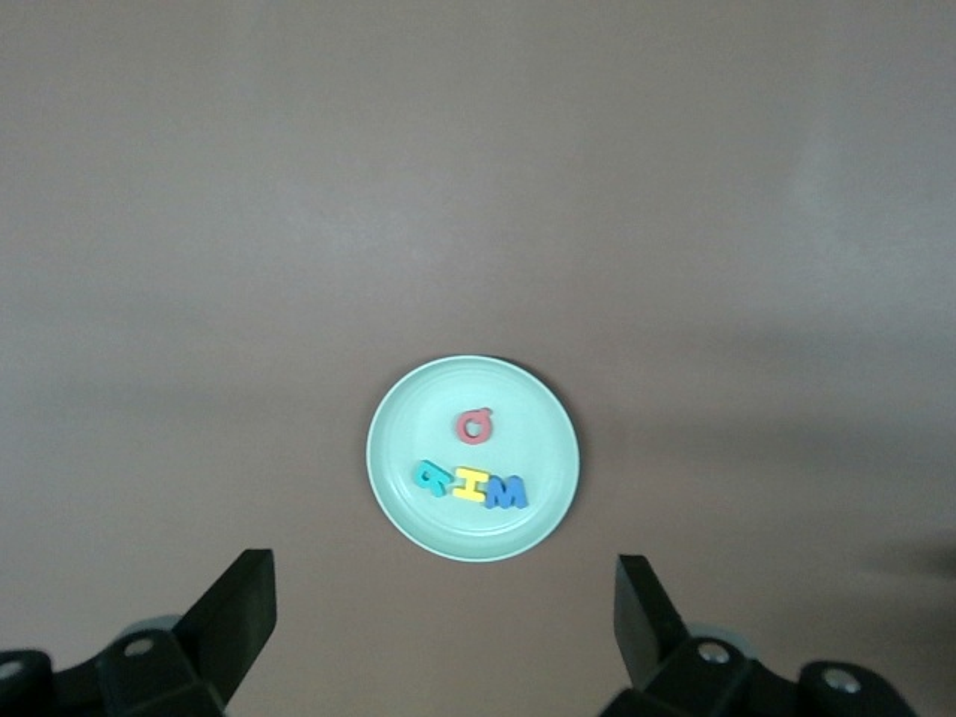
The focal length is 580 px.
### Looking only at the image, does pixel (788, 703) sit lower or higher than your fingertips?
Lower.

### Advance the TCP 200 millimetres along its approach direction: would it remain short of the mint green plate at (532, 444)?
Yep.

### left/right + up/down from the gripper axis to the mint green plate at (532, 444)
Right by 5.7 centimetres; down by 4.7 centimetres.

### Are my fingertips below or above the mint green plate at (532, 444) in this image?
Below.

